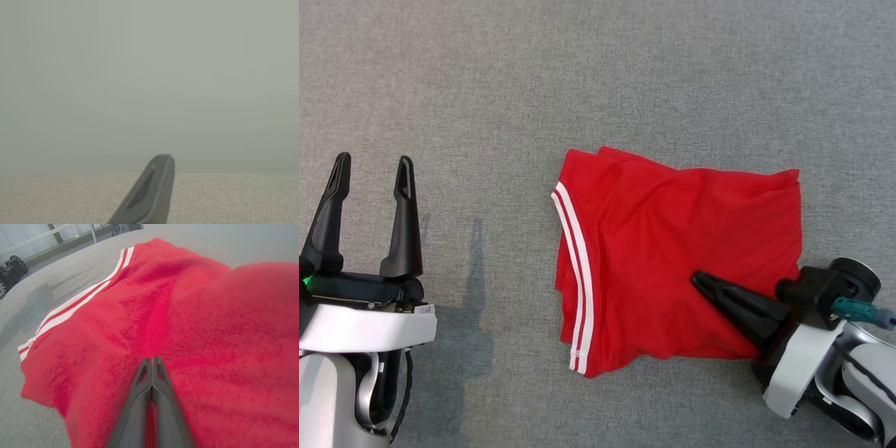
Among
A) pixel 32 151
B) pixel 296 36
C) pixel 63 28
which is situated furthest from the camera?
pixel 32 151

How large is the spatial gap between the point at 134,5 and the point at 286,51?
27.9 cm

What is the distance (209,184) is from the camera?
0.371 metres

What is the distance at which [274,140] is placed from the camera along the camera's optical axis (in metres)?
0.634

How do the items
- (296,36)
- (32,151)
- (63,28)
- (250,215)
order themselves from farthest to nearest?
(32,151) → (63,28) → (296,36) → (250,215)

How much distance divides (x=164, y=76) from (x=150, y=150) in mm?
152

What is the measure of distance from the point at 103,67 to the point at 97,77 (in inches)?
0.91

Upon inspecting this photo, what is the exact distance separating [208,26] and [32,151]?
42.5 centimetres

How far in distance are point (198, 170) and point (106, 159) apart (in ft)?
0.608

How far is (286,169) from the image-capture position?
64.5cm

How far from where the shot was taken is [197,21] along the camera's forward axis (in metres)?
0.593

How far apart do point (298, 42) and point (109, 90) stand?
361mm

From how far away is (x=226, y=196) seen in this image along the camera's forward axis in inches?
13.51

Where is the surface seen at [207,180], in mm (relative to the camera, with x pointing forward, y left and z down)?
(381, -67, 79)

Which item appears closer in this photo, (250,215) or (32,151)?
(250,215)

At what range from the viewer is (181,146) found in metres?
0.673

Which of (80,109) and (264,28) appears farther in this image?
(80,109)

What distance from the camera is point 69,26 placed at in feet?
2.088

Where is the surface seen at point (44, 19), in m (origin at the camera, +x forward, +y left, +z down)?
(0.641, 0.169, -0.157)

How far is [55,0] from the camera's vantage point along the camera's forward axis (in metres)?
0.627

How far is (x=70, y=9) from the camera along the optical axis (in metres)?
0.627

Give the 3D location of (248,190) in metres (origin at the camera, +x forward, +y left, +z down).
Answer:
(0.349, -0.108, 0.086)

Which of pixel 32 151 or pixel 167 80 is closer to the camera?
pixel 167 80
